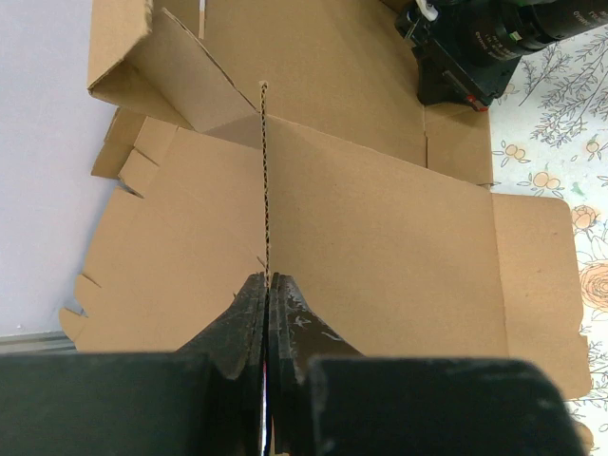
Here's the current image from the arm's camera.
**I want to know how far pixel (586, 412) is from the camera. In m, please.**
It's 0.325 metres away.

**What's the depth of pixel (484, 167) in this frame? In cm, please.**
Depth: 37.7 centimetres.

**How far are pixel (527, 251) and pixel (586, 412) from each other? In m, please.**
Approximately 0.131 metres.

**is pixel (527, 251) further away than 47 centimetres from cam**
No.

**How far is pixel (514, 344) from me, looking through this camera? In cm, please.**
33.7 centimetres or so.

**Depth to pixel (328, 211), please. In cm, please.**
Pixel (328, 211) sits about 22.0 centimetres away.

